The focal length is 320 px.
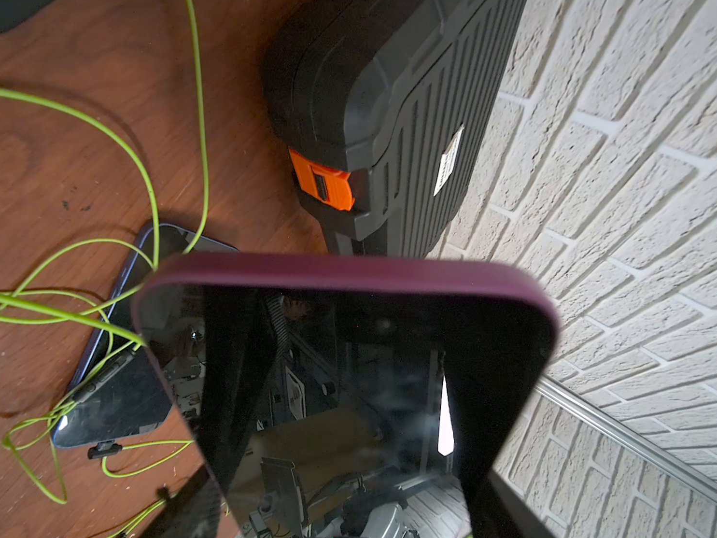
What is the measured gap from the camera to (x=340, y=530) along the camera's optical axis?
6.5 cm

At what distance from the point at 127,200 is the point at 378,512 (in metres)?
0.177

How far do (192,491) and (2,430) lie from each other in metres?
0.180

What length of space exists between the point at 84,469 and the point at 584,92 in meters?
0.577

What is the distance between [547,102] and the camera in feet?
1.354

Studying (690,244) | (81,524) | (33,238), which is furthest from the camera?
(690,244)

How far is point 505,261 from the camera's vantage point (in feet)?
2.076

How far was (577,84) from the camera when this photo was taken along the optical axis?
0.384m

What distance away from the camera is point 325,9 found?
0.184 meters

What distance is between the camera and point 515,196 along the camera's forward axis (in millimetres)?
524

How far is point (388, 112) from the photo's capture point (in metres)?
0.188

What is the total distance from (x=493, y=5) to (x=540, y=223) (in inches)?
14.02

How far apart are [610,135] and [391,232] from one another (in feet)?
0.955

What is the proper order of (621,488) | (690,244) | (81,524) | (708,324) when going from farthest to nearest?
(621,488) > (708,324) > (690,244) > (81,524)

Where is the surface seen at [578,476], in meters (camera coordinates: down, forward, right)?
(0.425, 0.706, 0.479)

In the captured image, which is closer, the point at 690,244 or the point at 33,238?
the point at 33,238

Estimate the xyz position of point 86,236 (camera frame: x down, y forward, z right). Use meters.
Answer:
(-0.015, 0.156, -0.135)

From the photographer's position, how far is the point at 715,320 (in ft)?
1.498

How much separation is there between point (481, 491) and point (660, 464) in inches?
37.30

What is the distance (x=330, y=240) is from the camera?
1.002ft

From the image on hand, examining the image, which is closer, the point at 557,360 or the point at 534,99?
the point at 534,99

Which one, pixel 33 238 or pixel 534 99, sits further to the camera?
pixel 534 99

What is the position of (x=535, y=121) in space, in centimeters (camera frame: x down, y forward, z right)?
(-17.5, 43.3, 22.5)
